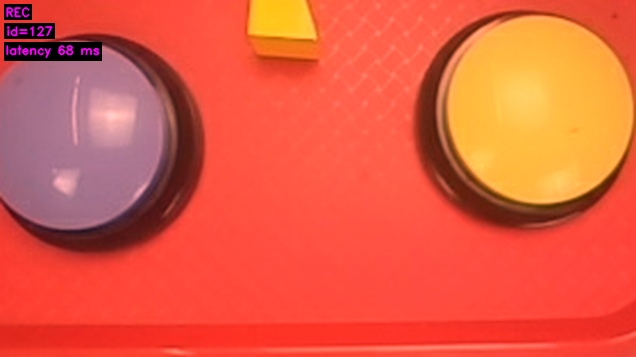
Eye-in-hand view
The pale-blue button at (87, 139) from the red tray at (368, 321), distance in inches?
5.1 inches
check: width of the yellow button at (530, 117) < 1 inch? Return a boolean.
False
